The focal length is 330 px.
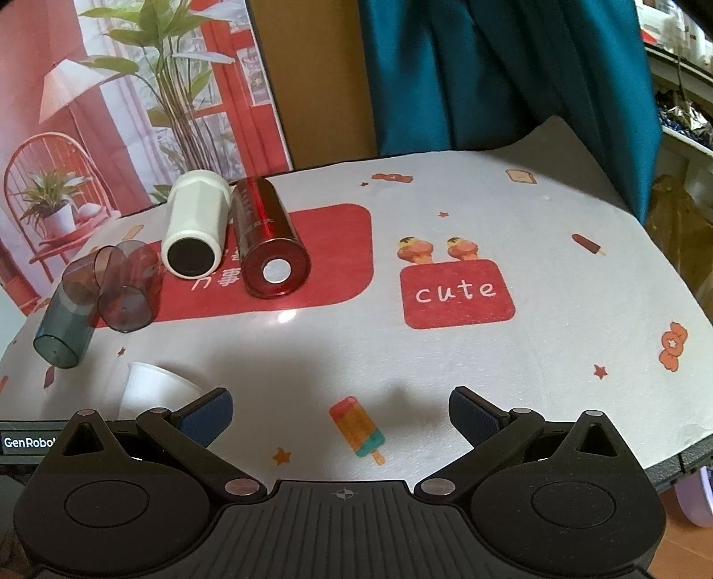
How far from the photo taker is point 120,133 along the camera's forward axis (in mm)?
596

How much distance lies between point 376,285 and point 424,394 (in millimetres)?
117

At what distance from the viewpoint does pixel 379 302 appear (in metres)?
0.28

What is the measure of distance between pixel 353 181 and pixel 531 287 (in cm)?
30.1

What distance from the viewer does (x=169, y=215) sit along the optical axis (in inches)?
13.95

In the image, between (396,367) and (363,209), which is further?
(363,209)

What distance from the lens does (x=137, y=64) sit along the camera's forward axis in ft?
1.59

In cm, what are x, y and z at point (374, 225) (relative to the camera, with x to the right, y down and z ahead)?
(2.8, -9.6, 36.9)

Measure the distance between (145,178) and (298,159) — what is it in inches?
16.29

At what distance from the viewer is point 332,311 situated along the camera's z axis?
0.944 feet

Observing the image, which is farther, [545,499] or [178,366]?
[178,366]

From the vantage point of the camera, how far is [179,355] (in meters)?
0.28

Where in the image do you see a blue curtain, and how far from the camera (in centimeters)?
(490, 67), 35.5 centimeters

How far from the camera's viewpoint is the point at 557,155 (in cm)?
40.5

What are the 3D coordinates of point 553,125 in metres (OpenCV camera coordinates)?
(0.326, -0.294, 0.396)

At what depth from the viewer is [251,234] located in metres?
0.29

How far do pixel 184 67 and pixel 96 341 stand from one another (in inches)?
24.55

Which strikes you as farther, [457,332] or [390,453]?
[457,332]
